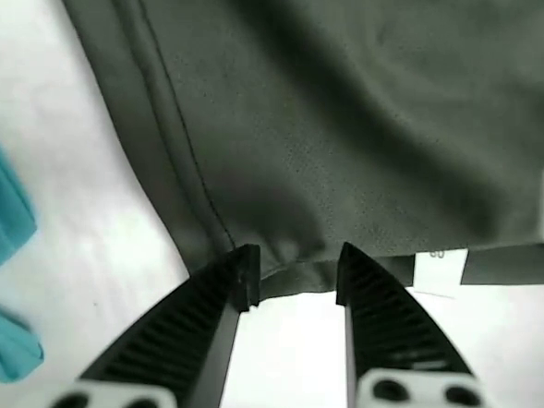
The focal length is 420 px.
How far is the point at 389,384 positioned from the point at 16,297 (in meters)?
0.149

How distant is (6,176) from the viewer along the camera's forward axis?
13.7cm

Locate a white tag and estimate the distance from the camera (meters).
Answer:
[438, 267], 0.157 meters

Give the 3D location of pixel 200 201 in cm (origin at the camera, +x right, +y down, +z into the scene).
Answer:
(-2.5, -0.1, 14.5)

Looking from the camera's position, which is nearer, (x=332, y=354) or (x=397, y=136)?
(x=397, y=136)

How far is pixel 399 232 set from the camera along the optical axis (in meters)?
0.144

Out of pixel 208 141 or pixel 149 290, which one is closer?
pixel 208 141

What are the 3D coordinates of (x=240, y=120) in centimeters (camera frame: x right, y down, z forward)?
(-1.0, -2.7, 13.2)

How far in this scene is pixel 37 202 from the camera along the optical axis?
0.481 ft

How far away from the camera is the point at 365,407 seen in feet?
0.233

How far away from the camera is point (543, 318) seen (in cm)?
17.1

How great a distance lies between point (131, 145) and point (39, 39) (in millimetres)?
39

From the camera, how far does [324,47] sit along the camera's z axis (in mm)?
121

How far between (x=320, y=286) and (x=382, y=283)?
0.170 feet

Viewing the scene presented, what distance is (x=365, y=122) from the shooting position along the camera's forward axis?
0.132 meters

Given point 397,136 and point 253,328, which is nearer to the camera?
point 397,136

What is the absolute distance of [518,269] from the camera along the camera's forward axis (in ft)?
0.514

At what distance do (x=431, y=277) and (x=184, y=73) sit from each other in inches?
4.55
